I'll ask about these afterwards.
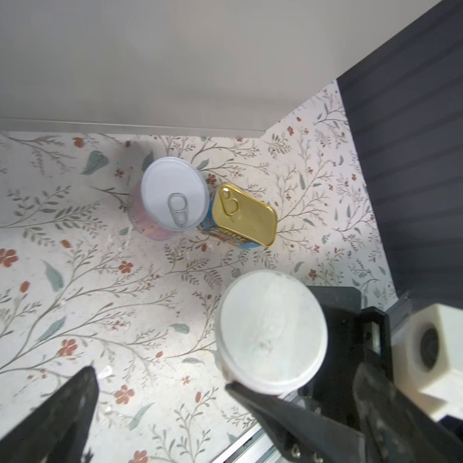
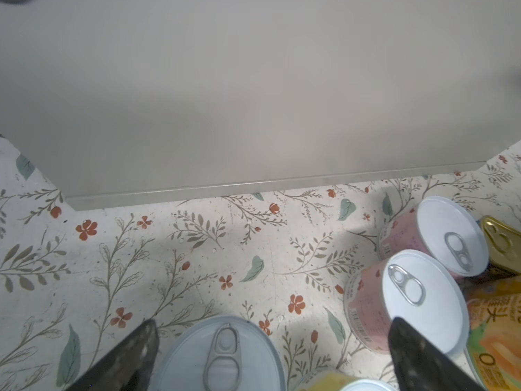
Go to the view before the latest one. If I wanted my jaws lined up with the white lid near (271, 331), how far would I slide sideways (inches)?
Right: 1.1 inches.
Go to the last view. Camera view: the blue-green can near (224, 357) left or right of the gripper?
Left.
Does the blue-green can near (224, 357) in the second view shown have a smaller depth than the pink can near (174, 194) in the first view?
Yes.
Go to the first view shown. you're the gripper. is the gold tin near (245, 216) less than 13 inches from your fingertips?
Yes.
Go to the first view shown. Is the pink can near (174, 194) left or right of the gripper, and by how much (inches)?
Left: 1.9 inches.
